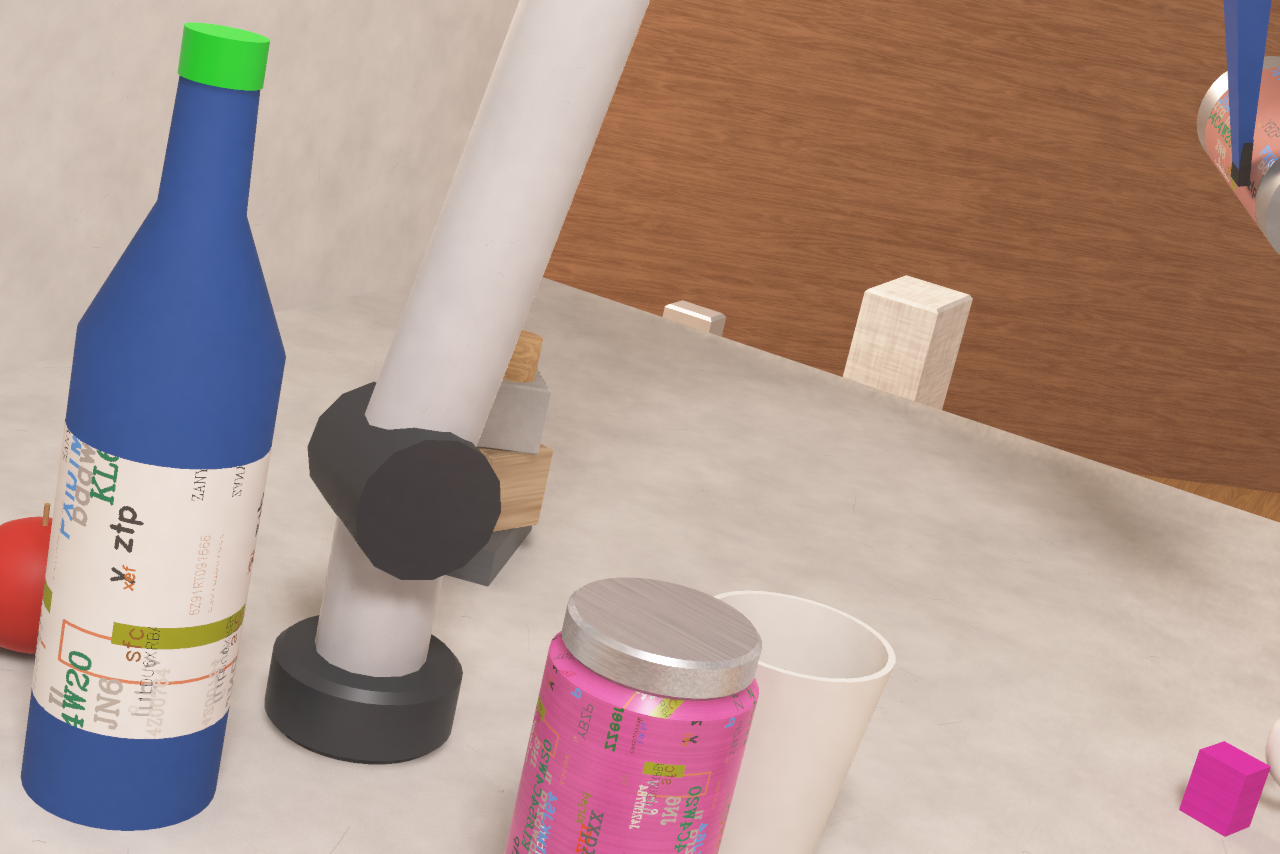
From where this photo was taken, how far away is the jar at (638, 723)? Spell it out.
Answer:
twenty-four inches
Find the distance between the block at (1224, 788) and the camera. Spell it out.
Answer:
thirty-five inches
Depth check: which is nearer the camera, the point at (1141, 782) or the point at (699, 726)?
Answer:
the point at (699, 726)
The cup at (801, 719) from the point at (699, 726), distance? Spell it out.
Answer:
five inches
